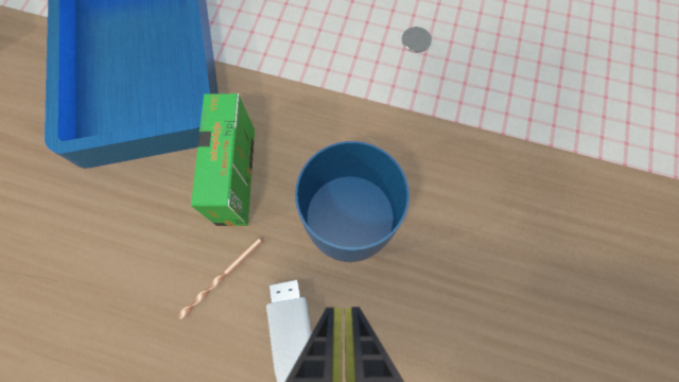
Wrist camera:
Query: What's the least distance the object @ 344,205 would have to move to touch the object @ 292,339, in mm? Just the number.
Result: 19
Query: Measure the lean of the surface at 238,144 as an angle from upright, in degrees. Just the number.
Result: 1
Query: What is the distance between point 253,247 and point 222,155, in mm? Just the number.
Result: 53
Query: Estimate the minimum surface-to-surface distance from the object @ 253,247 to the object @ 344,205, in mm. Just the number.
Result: 25
